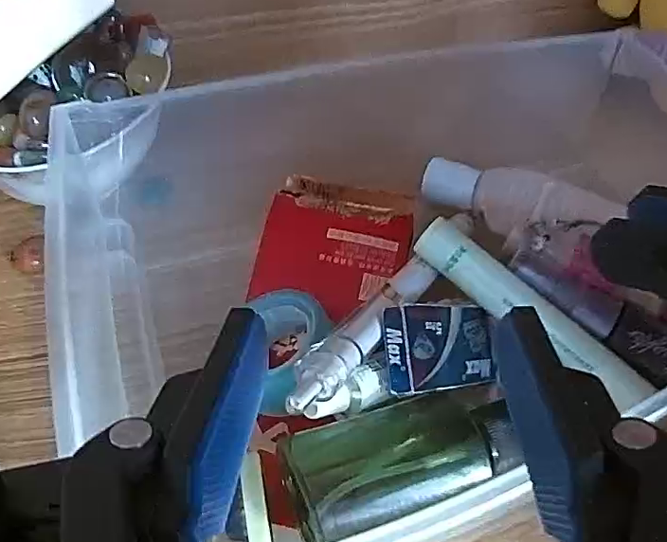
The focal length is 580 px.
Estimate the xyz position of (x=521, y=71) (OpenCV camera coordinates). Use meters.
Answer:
(0.082, -0.086, 0.234)

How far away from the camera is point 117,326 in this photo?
0.198 meters

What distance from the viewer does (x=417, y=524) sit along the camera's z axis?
4.30 inches

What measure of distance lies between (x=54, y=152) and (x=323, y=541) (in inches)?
5.44

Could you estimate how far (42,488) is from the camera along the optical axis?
0.080 meters

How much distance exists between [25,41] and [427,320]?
179 mm

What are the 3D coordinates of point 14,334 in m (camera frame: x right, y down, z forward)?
(-0.131, 0.030, 0.215)

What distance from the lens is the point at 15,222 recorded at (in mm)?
249

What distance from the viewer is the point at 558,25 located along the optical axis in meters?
0.351

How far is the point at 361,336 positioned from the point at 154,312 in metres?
0.096

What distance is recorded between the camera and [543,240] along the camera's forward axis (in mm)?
207

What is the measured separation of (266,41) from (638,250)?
23.6 centimetres

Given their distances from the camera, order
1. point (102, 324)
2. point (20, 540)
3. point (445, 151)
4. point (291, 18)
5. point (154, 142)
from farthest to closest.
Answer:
point (291, 18)
point (445, 151)
point (154, 142)
point (102, 324)
point (20, 540)

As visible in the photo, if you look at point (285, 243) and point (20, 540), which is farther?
point (285, 243)

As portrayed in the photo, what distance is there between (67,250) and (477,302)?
13.1cm

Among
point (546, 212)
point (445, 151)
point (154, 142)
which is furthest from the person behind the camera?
point (445, 151)

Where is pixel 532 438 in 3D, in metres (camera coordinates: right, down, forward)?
(0.033, 0.030, 0.094)

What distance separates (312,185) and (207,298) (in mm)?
62

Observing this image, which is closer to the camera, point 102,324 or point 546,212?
point 102,324

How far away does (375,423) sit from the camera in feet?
0.538

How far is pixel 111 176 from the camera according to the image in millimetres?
212

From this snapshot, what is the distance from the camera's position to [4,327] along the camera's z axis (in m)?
0.217

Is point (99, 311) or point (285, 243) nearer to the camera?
point (99, 311)
